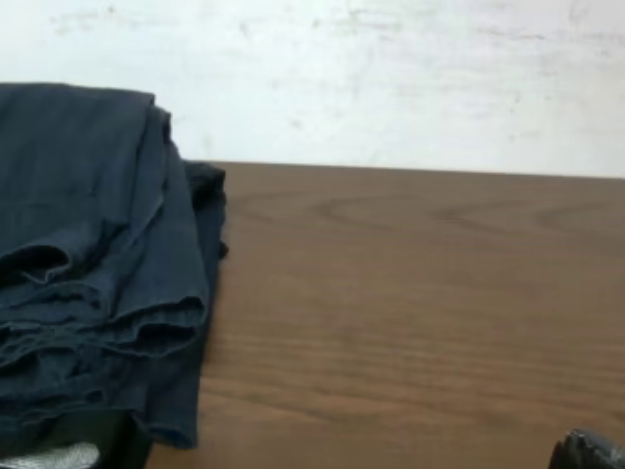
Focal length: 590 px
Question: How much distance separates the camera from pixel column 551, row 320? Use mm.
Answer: 413 millimetres

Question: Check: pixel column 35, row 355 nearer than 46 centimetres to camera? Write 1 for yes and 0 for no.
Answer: 1

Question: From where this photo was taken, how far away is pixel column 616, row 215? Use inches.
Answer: 22.2 inches

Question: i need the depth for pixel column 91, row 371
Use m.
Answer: 0.259 metres

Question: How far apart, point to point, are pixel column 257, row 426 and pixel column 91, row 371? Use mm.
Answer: 95 millimetres

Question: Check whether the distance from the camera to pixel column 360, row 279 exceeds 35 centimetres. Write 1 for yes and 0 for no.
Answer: 1

